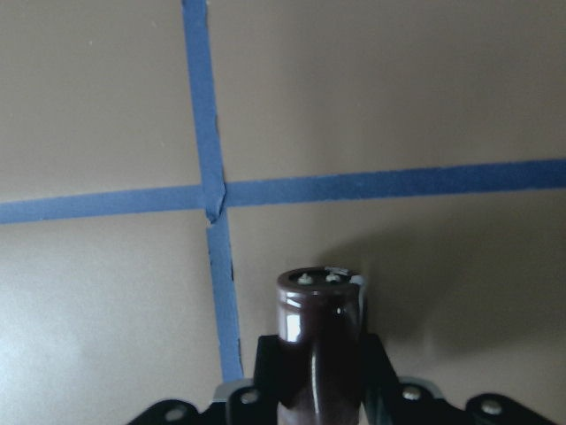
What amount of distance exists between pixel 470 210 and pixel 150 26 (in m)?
0.14

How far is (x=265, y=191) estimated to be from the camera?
160mm

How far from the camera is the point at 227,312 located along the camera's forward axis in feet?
0.56

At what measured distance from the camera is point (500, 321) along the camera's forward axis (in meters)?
0.14

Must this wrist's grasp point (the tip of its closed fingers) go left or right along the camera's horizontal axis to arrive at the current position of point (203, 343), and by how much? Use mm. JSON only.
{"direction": "left", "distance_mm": 47}

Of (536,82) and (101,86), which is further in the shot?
(101,86)

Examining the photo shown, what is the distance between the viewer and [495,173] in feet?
0.46

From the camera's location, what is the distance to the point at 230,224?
0.543 feet

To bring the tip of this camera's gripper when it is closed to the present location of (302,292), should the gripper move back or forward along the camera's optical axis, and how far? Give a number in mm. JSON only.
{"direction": "back", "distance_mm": 27}

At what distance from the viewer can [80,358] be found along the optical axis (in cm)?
19.3

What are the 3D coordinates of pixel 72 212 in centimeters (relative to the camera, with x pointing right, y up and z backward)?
(-9.6, 0.0, -18.3)

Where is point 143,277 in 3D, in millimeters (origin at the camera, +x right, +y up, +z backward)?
(-63, -29, -179)

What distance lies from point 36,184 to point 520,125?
199 millimetres

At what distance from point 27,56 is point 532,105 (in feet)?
0.66

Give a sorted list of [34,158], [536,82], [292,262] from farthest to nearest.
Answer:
[34,158] → [292,262] → [536,82]

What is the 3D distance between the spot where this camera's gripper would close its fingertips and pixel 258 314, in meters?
0.03

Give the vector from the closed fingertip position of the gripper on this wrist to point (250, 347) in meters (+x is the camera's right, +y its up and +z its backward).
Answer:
(-0.027, 0.002, -0.010)

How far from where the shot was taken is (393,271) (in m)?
0.15

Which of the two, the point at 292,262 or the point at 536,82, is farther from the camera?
the point at 292,262

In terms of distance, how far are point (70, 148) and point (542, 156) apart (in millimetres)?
185

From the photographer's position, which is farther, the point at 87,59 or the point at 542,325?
the point at 87,59

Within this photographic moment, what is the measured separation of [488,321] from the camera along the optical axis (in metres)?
0.15

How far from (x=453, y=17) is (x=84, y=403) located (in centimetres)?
22.7

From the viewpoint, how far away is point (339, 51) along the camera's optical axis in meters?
0.15

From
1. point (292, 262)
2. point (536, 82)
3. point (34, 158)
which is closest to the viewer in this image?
point (536, 82)

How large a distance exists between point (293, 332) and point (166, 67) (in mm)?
113

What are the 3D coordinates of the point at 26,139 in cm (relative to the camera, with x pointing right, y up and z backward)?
(-11.8, 3.3, -18.4)
